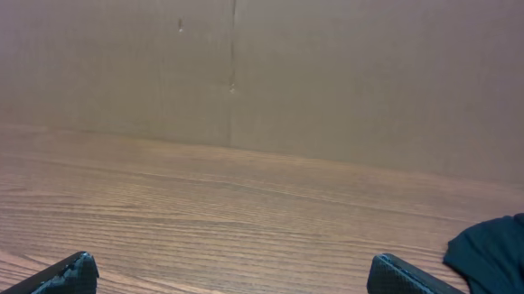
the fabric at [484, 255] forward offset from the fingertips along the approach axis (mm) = 212
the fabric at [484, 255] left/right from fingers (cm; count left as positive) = -31.5
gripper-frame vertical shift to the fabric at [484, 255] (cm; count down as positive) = 18.8
